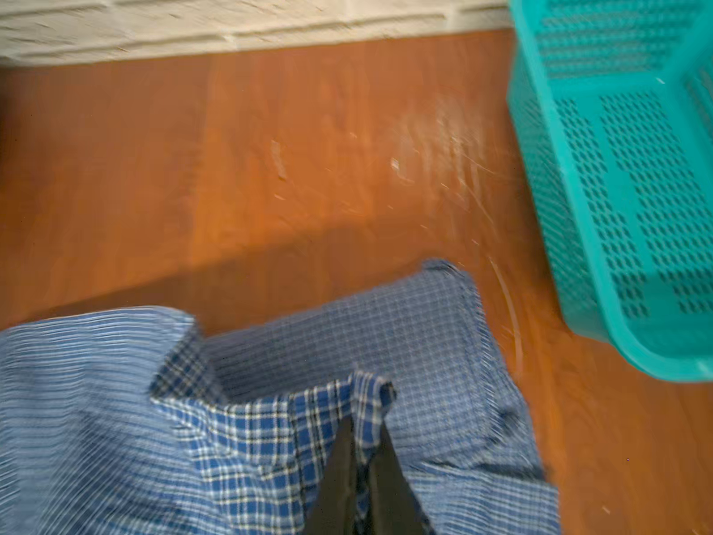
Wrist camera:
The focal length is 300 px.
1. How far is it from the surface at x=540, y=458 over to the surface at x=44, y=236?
about 0.567 metres
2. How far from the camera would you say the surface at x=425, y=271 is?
about 0.312 metres
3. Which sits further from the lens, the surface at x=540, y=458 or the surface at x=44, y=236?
the surface at x=44, y=236
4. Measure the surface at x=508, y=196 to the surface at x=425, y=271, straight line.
about 0.128 metres
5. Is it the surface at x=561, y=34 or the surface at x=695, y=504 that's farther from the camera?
the surface at x=561, y=34
